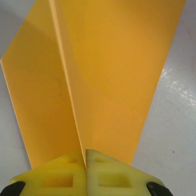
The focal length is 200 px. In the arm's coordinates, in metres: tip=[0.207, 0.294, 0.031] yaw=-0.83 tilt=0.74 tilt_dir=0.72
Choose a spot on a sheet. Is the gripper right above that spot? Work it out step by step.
Sheet: at (114, 60)
Where the gripper would land: (85, 157)
Offset right in the image ≈ 0.019 m
Offset up in the image ≈ 0.059 m
Image right, in the arm's axes = (cos(yaw), sin(yaw)) = (cos(-0.83), sin(-0.83)) = (0.675, -0.738)
Image up, in the arm's axes = (-sin(yaw), cos(yaw)) = (0.738, 0.675)
Move = offset right × image right + offset up × image up = 0.019 × (0.675, -0.738) + 0.059 × (0.738, 0.675) = (0.056, 0.026) m
Target = tip + move = (0.207, 0.294) + (0.056, 0.026) = (0.263, 0.320) m
Distance to move = √(0.056² + 0.026²) = 0.062 m
Lined up (within 0.02 m)? 0.062 ≥ 0.02, so no
